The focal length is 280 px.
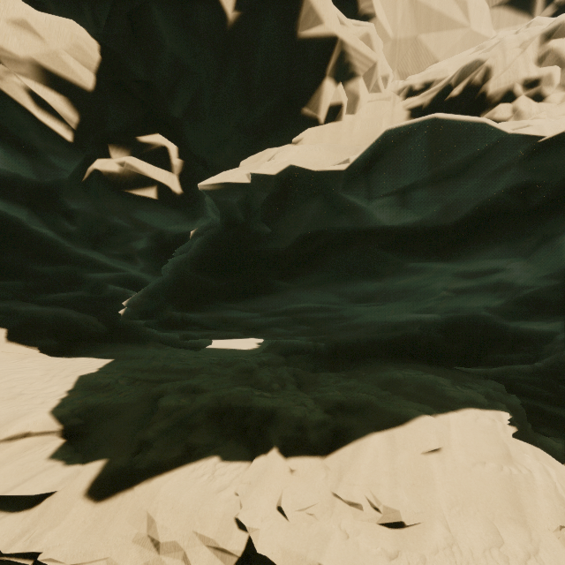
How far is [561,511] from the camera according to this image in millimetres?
4820

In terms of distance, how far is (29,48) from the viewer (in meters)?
7.67

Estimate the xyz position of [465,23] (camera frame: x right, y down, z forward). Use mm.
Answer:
(9210, -13027, 14203)

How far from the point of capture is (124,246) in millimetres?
12797

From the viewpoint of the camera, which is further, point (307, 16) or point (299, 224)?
point (307, 16)

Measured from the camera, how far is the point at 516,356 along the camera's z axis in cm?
1174

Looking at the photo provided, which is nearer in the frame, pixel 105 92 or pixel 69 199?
pixel 105 92

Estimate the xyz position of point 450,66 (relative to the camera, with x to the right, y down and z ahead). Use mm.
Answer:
(5907, -7581, 9922)

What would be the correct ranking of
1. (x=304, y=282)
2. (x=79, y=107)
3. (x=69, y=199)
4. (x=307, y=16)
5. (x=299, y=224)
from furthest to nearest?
(x=69, y=199) > (x=79, y=107) > (x=307, y=16) > (x=304, y=282) > (x=299, y=224)

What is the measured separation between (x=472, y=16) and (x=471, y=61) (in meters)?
9.99

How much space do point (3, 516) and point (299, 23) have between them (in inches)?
532

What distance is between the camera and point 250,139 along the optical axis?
397 inches

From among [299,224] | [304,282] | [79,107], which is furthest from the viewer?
[79,107]

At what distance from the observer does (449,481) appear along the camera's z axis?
5.42m

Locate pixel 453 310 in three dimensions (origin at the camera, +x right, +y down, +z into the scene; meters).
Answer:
(6.11, 1.00, 10.11)

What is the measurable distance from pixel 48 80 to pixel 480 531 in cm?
1449

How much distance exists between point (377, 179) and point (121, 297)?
18.3 m

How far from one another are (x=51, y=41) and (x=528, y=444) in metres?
16.8

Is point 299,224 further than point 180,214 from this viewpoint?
No

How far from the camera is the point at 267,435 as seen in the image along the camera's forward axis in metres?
6.82

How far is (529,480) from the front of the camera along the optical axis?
209 inches

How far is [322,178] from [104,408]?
864 centimetres

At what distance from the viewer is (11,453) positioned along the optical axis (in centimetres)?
659
